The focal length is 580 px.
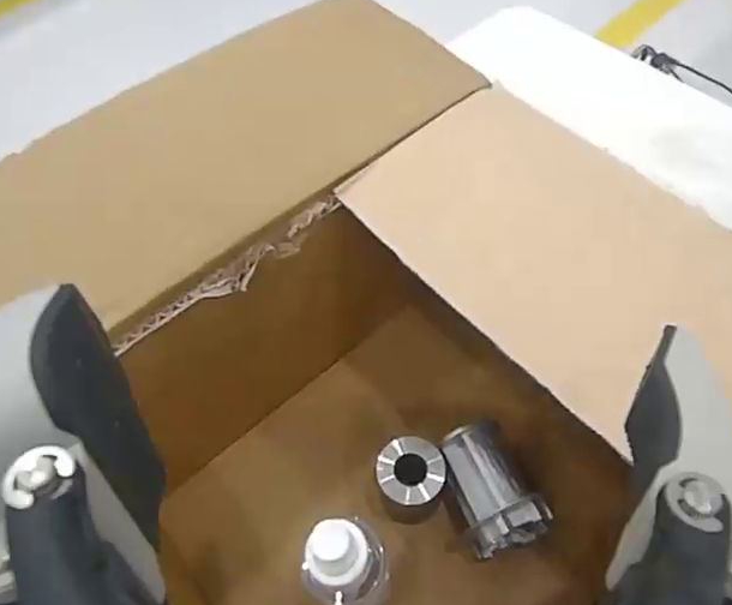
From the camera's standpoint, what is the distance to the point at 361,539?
0.231 m

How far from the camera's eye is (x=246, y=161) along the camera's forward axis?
297 millimetres

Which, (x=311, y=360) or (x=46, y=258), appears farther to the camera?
(x=311, y=360)

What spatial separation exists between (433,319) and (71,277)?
245 mm

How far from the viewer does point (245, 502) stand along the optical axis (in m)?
0.359

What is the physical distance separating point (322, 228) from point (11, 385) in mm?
237

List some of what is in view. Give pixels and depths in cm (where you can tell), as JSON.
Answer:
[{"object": "small clear bottle", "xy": [343, 571]}, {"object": "short metal cylinder", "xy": [413, 477], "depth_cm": 32.8}, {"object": "ribbed metal sleeve", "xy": [496, 489], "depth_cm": 31.4}]

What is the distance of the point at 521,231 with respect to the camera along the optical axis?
27.0 cm

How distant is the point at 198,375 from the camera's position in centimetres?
31.2

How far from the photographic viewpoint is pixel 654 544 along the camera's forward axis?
8.1 cm

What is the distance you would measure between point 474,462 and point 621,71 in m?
0.436

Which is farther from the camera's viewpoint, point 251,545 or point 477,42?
point 477,42

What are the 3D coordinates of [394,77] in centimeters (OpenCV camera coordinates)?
(1.6, -12.8, 32.4)

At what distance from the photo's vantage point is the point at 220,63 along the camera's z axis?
0.329 metres

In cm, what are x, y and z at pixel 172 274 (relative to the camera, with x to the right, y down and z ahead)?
(-9.0, -1.3, 26.6)

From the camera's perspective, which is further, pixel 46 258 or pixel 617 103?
pixel 617 103

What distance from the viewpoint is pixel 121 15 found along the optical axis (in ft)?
5.960

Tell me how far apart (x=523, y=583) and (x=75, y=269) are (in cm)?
29.4
